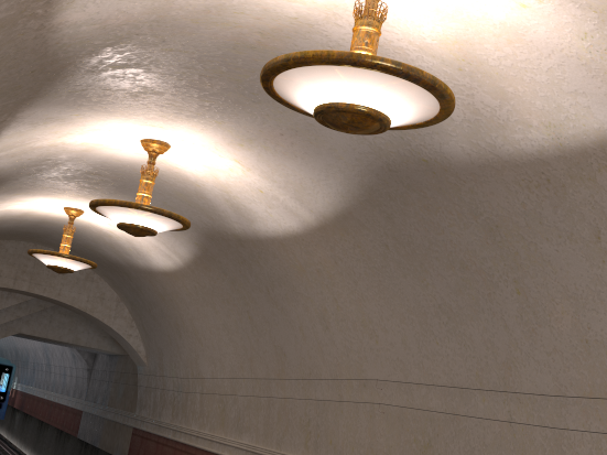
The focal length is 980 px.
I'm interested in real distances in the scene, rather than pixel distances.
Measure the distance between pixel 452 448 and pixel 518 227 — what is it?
252cm

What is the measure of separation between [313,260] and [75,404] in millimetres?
17336

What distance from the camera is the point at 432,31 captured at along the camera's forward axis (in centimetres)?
582

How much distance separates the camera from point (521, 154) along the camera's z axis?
6.50m

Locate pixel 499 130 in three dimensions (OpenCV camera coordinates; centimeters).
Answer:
(128, -63, 645)

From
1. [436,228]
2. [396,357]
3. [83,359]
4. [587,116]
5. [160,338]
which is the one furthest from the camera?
[83,359]

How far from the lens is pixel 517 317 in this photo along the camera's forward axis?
759 cm

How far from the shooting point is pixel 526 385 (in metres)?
7.68

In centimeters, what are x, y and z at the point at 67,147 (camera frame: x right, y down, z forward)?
(-241, -82, 985)

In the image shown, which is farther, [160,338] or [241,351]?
[160,338]

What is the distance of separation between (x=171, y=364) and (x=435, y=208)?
10.4m

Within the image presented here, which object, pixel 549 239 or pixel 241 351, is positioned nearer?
pixel 549 239

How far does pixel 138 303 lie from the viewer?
17.9m

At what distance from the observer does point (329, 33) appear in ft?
20.4

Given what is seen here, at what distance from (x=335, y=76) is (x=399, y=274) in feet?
14.6

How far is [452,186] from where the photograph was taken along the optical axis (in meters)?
7.38

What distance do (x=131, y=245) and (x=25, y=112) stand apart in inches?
291

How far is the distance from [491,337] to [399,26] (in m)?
3.09

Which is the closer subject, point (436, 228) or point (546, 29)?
point (546, 29)

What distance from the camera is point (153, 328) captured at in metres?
17.8

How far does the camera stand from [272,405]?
12.7m

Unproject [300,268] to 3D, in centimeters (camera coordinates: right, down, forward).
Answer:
(-4, 45, 1073)

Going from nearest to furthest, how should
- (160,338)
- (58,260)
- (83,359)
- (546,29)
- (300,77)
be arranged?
(300,77) → (546,29) → (58,260) → (160,338) → (83,359)
